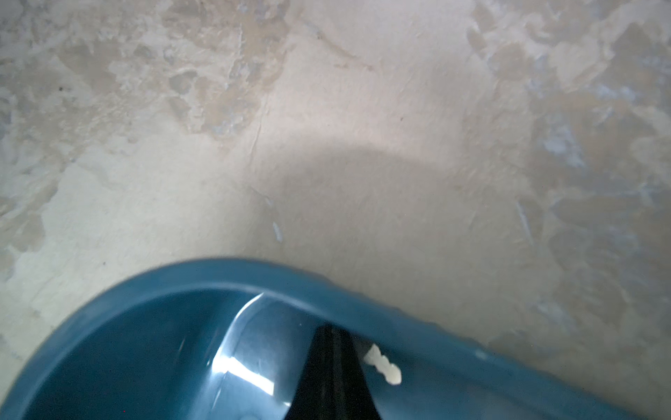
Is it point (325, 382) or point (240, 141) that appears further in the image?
point (240, 141)

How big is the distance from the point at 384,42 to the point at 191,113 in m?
0.107

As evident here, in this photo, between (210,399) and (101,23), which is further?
(101,23)

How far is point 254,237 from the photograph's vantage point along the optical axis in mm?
116

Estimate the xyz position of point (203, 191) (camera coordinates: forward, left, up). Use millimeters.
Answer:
(119, 64, 8)

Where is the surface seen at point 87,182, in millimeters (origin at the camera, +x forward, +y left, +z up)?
(123, 128, 12)

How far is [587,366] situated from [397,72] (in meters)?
0.150

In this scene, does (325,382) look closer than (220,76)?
Yes

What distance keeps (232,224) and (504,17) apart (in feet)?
0.551

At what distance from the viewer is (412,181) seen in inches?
4.46

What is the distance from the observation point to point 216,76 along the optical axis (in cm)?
12.5

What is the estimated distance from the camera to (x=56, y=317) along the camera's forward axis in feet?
0.385

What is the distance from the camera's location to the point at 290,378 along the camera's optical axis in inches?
4.12

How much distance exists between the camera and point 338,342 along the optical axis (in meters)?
0.083

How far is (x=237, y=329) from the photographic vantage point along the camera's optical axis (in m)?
0.107

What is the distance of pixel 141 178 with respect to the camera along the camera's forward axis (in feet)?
0.400

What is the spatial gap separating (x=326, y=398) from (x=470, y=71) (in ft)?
0.466

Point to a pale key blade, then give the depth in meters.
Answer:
[381,363], 0.101 meters
